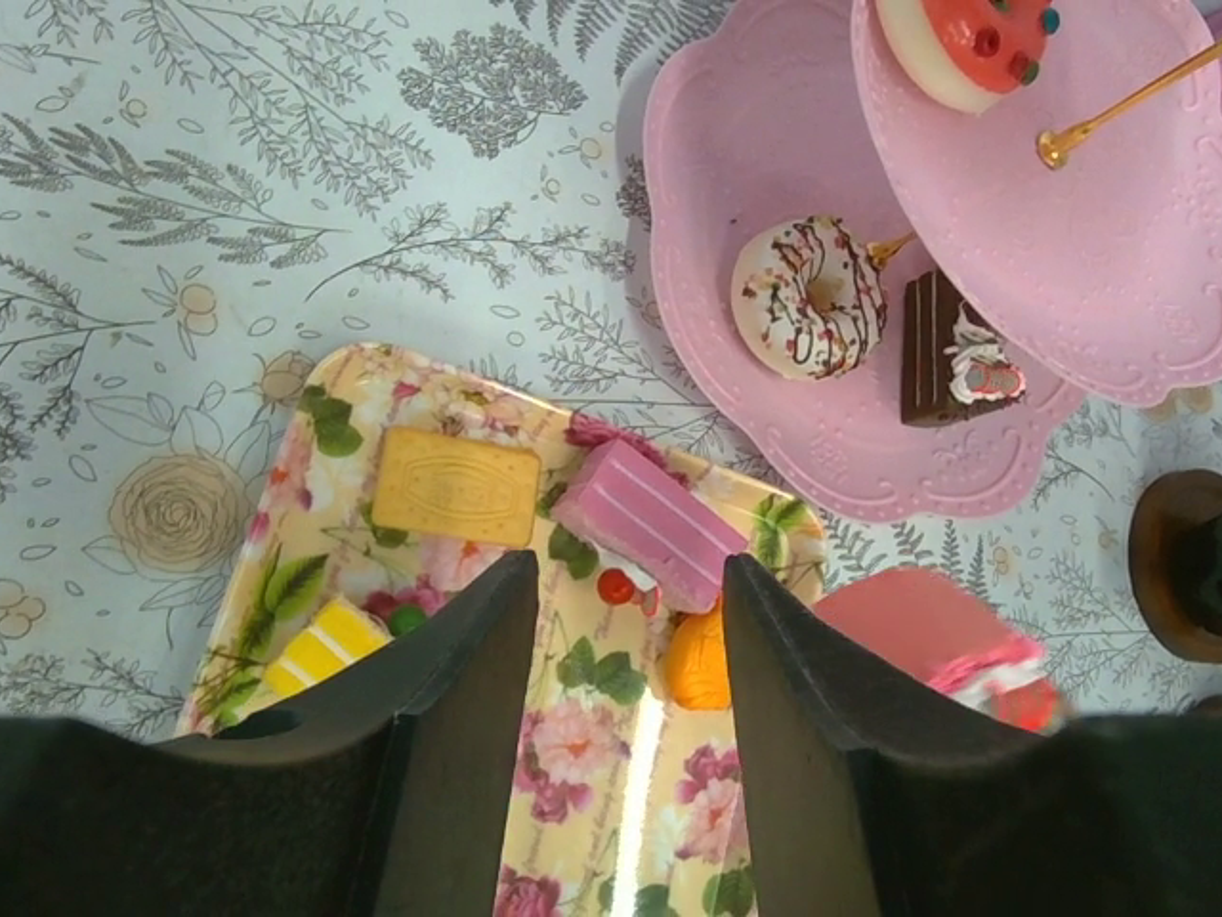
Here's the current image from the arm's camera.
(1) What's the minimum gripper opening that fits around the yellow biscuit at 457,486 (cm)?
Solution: Just about 3.4 cm.
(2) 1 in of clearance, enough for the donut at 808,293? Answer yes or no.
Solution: No
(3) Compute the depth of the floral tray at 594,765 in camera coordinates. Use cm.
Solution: Its depth is about 30.2 cm.
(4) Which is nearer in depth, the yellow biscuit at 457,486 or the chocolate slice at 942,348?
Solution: The yellow biscuit.
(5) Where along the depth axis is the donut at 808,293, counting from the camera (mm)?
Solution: Somewhere near 343 mm.
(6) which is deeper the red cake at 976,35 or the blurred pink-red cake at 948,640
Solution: The red cake.
